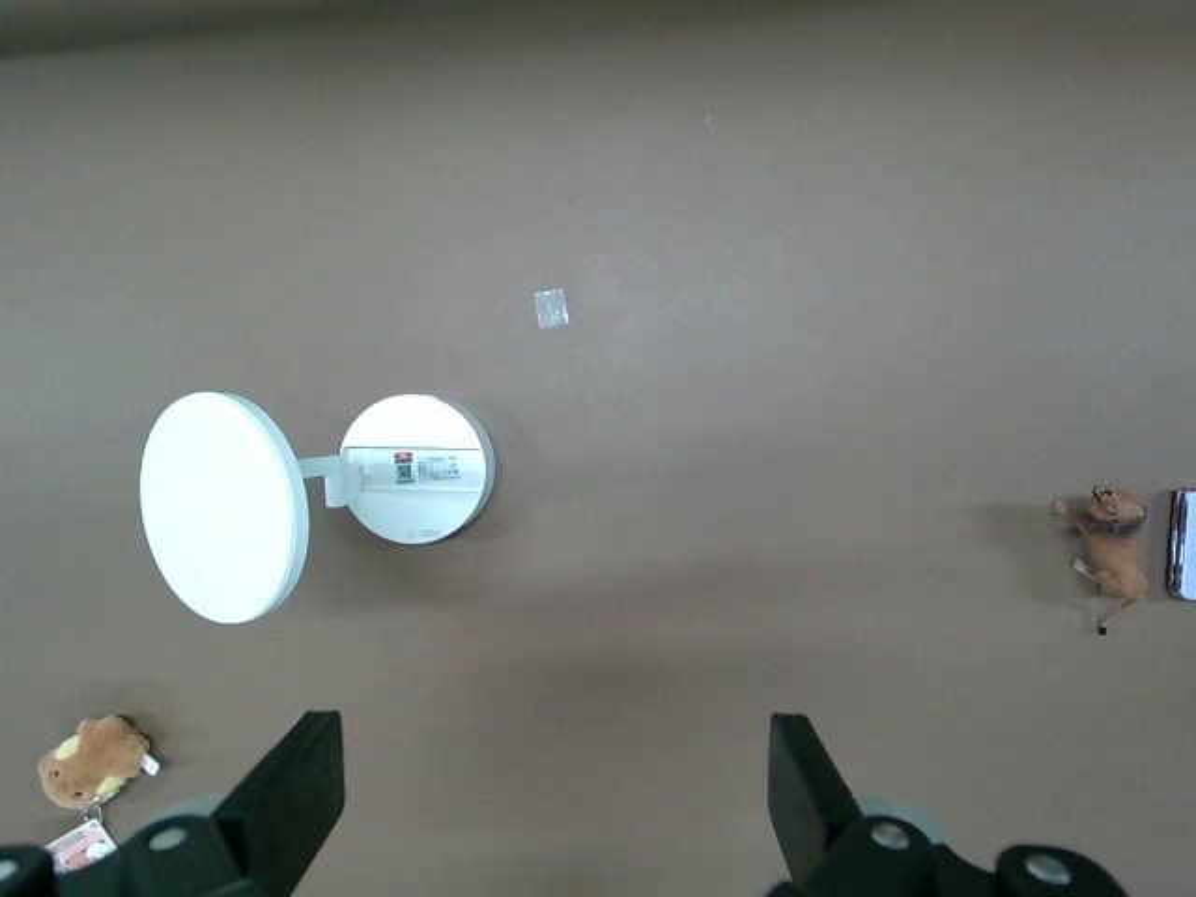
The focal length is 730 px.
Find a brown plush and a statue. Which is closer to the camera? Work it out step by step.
Brown plush: at (92, 761), depth ≈ 59.1 cm
Statue: at (1107, 541), depth ≈ 52.1 cm
Compare the depths: 52.1 < 59.1
Closer to the camera: statue
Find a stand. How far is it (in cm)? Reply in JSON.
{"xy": [415, 466], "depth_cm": 56.8}
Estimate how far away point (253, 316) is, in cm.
59.5
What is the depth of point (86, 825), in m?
0.63
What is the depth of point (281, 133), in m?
0.58
